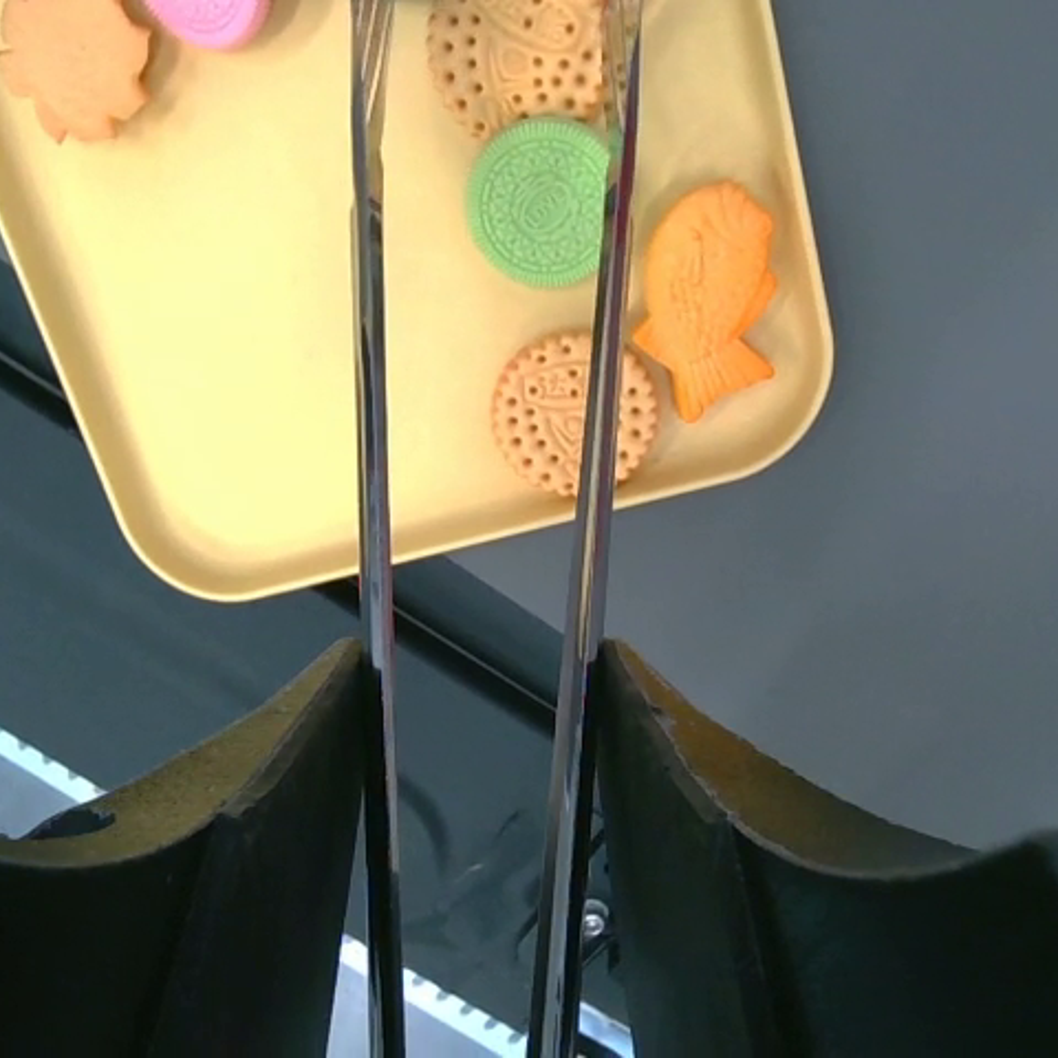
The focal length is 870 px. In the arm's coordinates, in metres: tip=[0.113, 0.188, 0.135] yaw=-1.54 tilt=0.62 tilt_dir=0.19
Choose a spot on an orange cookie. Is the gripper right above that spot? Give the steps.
Orange cookie: pixel (73, 56)
Going straight down, the gripper lands at: (528, 501)
Gap right in the image ≈ -0.125 m
Gap up in the image ≈ 0.122 m
Image right, in the arm's axes = (cos(yaw), sin(yaw)) = (cos(-1.54), sin(-1.54)) = (0.031, -1.000)
Image up, in the arm's axes = (-sin(yaw), cos(yaw)) = (1.000, 0.031)
Move = gap right × image right + gap up × image up = -0.125 × (0.031, -1.000) + 0.122 × (1.000, 0.031) = (0.118, 0.129) m
Goal = tip + move = (0.113, 0.188) + (0.118, 0.129) = (0.231, 0.317) m
Distance to move = √(0.118² + 0.129²) = 0.175 m
Lined up (within 0.02 m)? 0.175 ≥ 0.02, so no
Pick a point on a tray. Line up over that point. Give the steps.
Tray: pixel (181, 247)
Going straight down, the gripper lands at: (528, 501)
Gap right in the image ≈ -0.106 m
Gap up in the image ≈ 0.073 m
Image right, in the arm's axes = (cos(yaw), sin(yaw)) = (cos(-1.54), sin(-1.54)) = (0.031, -1.000)
Image up, in the arm's axes = (-sin(yaw), cos(yaw)) = (1.000, 0.031)
Move = gap right × image right + gap up × image up = -0.106 × (0.031, -1.000) + 0.073 × (1.000, 0.031) = (0.070, 0.108) m
Goal = tip + move = (0.113, 0.188) + (0.070, 0.108) = (0.183, 0.296) m
Distance to move = √(0.070² + 0.108²) = 0.129 m
Lined up to begin with (within 0.02 m)? 0.129 ≥ 0.02, so no
